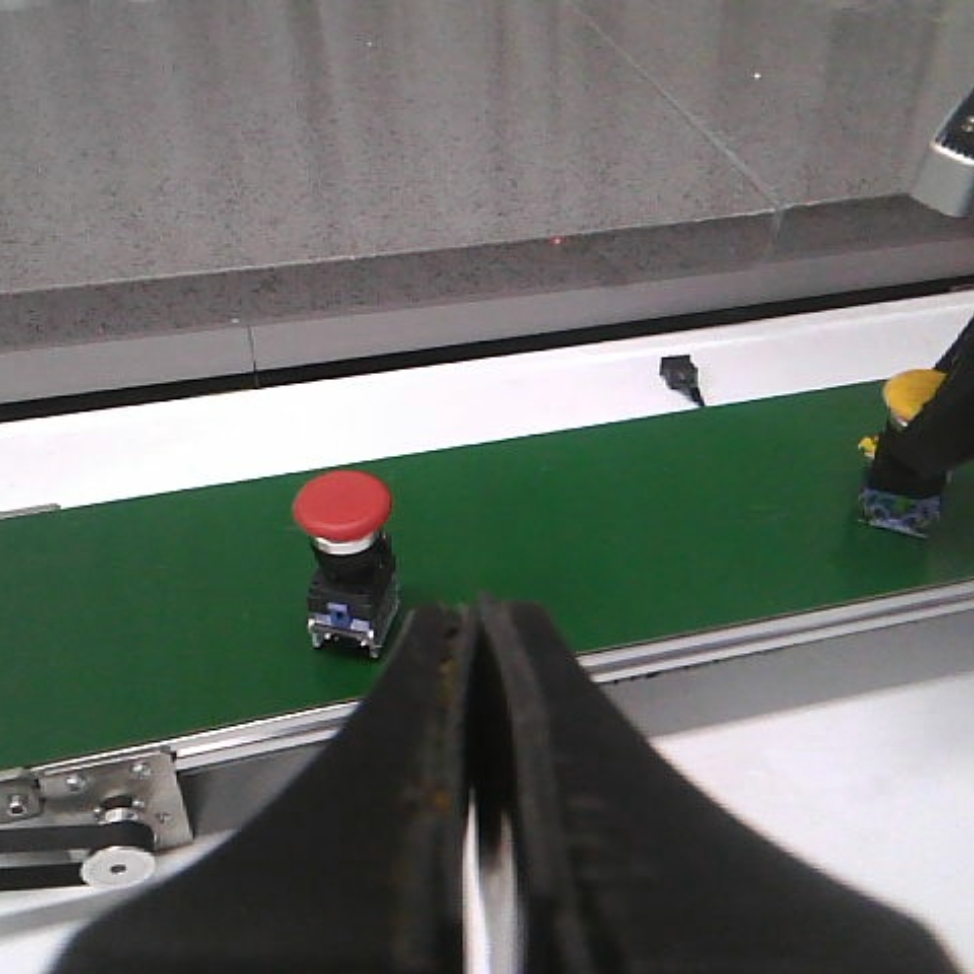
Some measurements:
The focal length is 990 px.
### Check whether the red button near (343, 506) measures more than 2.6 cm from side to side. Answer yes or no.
Yes

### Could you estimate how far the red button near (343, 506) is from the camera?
Approximately 375 mm.

